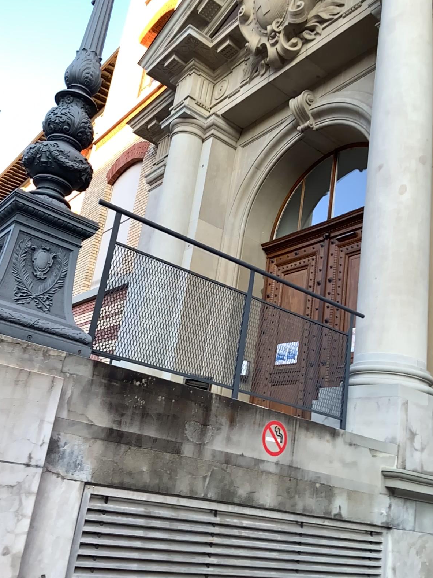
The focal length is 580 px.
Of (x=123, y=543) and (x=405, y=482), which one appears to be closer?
(x=123, y=543)

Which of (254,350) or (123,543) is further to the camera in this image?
(254,350)

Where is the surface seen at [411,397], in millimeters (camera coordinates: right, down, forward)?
(1462, 814, 4346)

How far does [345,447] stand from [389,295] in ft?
5.06

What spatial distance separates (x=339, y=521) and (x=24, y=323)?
233 cm

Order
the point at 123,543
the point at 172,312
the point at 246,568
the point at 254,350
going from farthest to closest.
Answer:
1. the point at 254,350
2. the point at 172,312
3. the point at 246,568
4. the point at 123,543

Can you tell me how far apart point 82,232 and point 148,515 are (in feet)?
4.86

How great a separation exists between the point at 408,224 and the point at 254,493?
275 cm

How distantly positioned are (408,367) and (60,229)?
2.93 metres

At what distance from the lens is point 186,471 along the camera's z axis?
304cm

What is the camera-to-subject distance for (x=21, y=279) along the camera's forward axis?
9.53 ft

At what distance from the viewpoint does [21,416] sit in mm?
2460

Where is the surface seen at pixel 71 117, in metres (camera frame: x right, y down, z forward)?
(-0.81, -0.96, 3.27)

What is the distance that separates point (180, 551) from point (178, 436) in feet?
1.87

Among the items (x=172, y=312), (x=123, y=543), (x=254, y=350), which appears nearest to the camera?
(x=123, y=543)

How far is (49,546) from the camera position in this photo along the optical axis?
8.30 feet

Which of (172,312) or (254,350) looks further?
(254,350)

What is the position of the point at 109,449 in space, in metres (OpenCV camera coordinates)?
(-0.51, 0.76, 2.79)

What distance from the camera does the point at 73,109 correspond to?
10.8ft

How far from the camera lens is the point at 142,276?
3.54 metres

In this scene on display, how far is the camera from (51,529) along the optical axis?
2547mm

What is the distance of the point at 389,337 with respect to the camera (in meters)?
4.70

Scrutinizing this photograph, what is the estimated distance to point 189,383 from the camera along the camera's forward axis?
3098 mm
